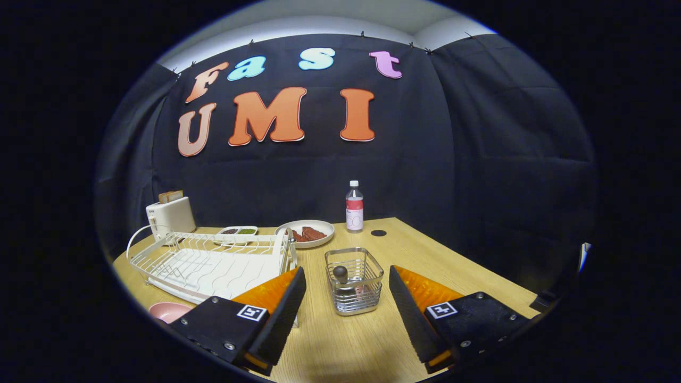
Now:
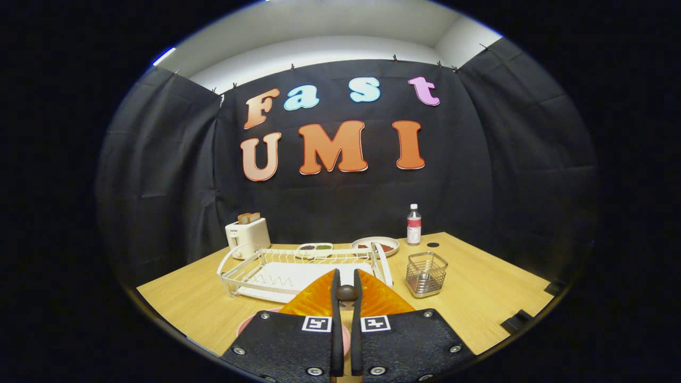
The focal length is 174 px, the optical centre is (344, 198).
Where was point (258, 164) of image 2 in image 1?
[191, 138]
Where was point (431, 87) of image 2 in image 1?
[394, 61]
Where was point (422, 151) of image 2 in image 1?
[372, 123]
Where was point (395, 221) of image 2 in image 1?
[335, 201]
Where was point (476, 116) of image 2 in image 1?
[443, 94]
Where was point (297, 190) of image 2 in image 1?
[225, 164]
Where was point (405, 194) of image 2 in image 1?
[348, 170]
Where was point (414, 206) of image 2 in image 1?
[354, 183]
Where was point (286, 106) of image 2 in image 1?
[229, 77]
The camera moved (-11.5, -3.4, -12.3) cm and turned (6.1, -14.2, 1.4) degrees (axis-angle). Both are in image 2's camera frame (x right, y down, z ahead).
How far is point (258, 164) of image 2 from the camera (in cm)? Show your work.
Same point in image 1: (191, 138)
Lens distortion: too large to triangulate
Depth ≈ 88.2 cm
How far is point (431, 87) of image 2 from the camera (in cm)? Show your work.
Same point in image 1: (394, 61)
Lens distortion: too large to triangulate
Depth ≈ 76.5 cm
